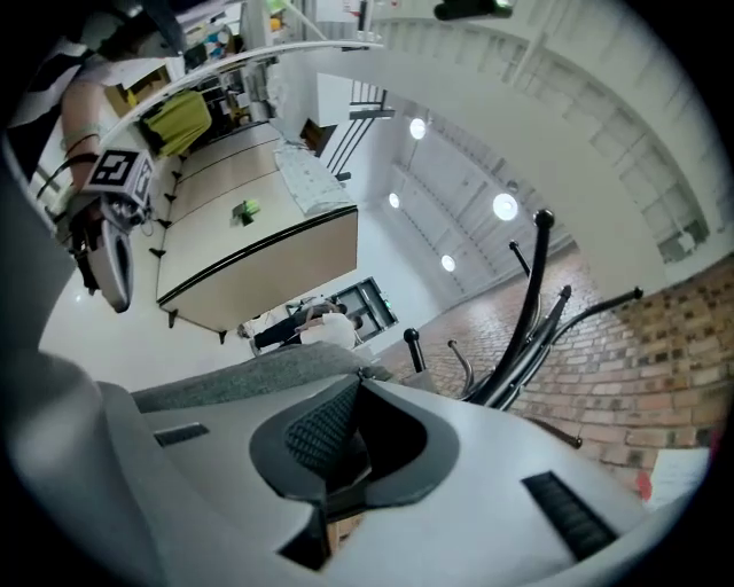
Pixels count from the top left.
From the camera's viewpoint, is the surface at (x=400, y=133) closer in than the surface at (x=295, y=224)? Write 1 for yes and 0 for no.
0

Is the surface at (x=220, y=205) out past 2 ft from the camera? Write 1 for yes and 0 for no.
1

Tell me the distance from the camera to the surface at (x=419, y=161).
Around 13.5 ft.

